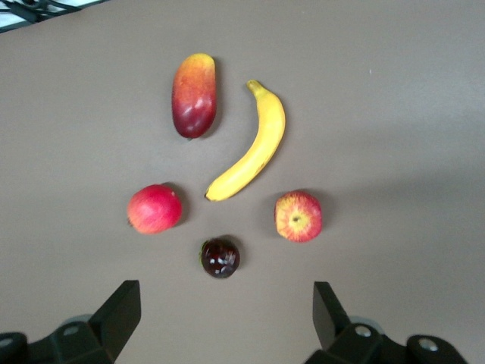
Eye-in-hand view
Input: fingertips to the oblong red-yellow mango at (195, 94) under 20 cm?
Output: No.
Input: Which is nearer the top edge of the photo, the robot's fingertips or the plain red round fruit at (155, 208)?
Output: The plain red round fruit at (155, 208).
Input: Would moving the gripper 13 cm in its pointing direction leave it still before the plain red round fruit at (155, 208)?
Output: Yes.
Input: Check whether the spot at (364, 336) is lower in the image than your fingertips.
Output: Yes.
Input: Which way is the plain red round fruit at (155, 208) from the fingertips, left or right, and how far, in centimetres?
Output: 12.1 cm left.
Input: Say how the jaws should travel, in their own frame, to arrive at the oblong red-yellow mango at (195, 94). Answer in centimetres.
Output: 5.9 cm left, 16.6 cm up, 25.6 cm forward.
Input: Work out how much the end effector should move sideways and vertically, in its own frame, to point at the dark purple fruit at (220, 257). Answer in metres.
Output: 0.026 m left, 0.068 m down.
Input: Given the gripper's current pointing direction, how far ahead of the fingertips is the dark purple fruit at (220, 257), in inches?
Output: 10.5 in.
